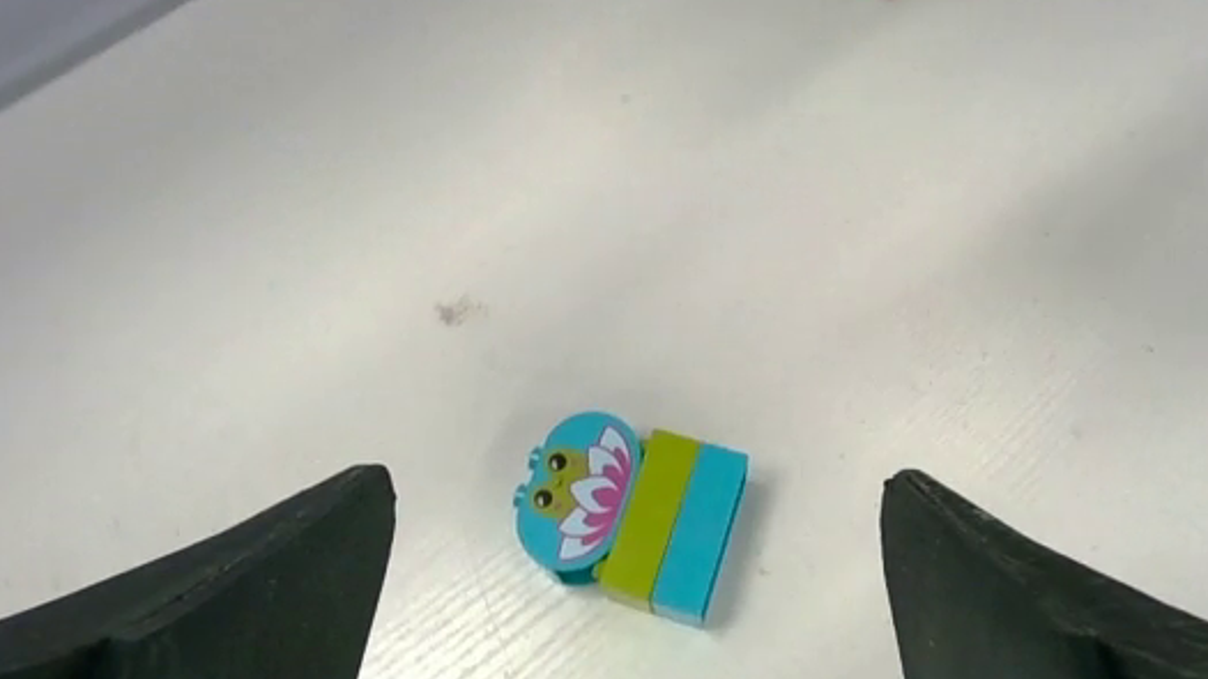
The estimated depth of the lego @ (629, 514) from the camera is 33.3 centimeters.
For the lego @ (629, 514), the width is 7.7 centimeters.
